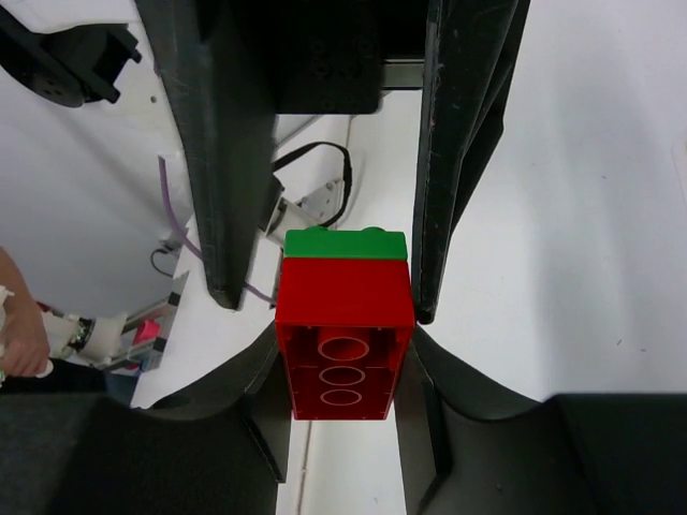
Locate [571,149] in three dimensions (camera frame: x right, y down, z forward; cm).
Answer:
(21.1, -10.8, 40.2)

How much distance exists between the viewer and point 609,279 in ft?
1.07

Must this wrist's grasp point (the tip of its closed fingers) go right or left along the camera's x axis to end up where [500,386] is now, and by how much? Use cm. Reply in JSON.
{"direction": "right", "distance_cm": 3.3}

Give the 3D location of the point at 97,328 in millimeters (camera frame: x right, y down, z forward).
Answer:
(-663, 173, 1092)

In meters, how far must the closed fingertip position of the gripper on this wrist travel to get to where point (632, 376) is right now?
0.25

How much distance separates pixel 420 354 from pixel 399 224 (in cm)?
44.3

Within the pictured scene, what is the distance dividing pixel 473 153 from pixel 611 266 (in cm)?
26.4

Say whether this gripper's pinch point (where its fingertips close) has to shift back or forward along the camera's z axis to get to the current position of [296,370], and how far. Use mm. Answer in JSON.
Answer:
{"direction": "back", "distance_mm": 31}

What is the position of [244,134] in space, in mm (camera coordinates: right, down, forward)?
(-31, -37, 122)

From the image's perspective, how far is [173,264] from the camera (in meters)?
1.48

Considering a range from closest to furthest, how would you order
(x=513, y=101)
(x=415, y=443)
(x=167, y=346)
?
(x=415, y=443) → (x=513, y=101) → (x=167, y=346)

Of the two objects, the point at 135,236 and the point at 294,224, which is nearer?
the point at 294,224

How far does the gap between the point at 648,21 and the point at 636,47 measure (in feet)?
0.09

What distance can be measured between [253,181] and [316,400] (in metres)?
0.07

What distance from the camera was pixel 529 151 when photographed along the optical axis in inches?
17.21

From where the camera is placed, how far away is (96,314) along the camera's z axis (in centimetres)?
155.4

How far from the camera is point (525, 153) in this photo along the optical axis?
0.44 metres

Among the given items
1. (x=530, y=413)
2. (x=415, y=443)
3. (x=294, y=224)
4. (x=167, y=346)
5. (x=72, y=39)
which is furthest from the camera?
(x=167, y=346)

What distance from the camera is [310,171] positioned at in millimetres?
766

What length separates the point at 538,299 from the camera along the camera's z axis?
0.36 metres

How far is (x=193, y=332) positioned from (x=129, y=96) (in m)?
0.56

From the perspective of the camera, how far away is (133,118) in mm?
405

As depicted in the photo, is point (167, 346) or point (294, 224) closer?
point (294, 224)

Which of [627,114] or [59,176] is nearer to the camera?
[627,114]

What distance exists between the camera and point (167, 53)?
0.09 meters

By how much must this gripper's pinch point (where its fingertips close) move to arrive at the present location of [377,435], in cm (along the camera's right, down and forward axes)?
(2.9, 15.2, 27.4)

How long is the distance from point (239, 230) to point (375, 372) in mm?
57
